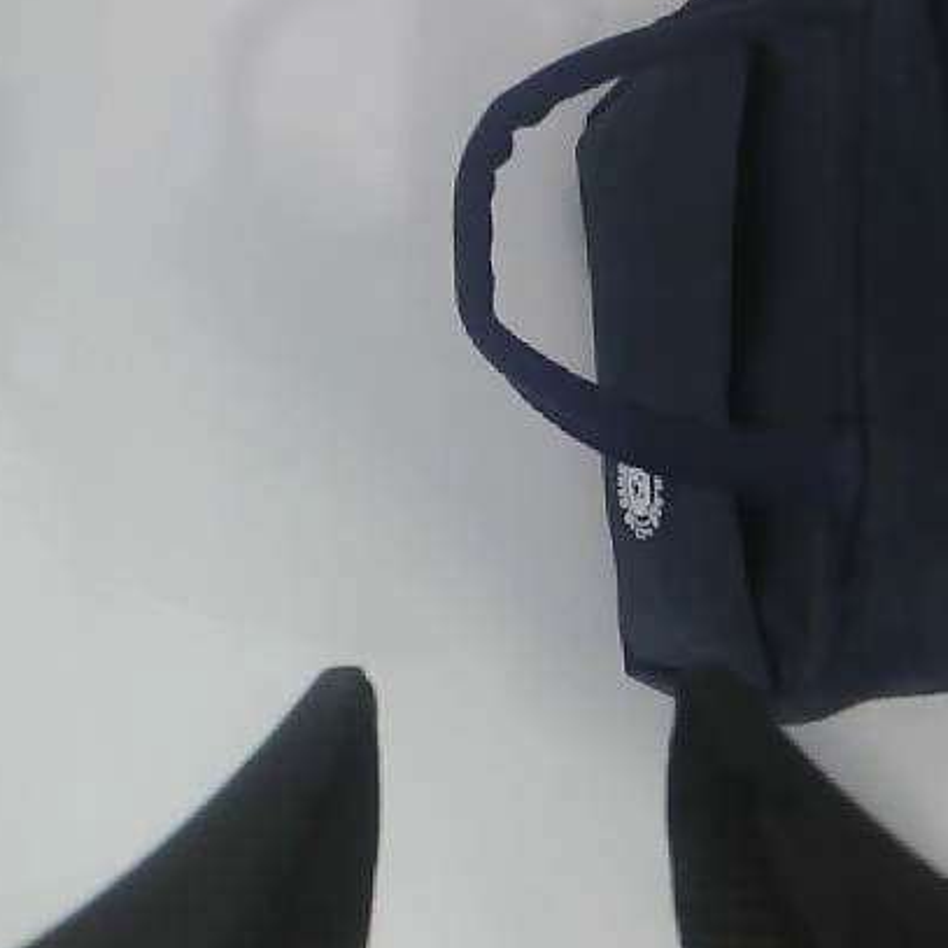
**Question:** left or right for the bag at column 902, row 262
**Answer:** I'm going with right.

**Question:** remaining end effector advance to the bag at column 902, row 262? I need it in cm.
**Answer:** Something like 17 cm.

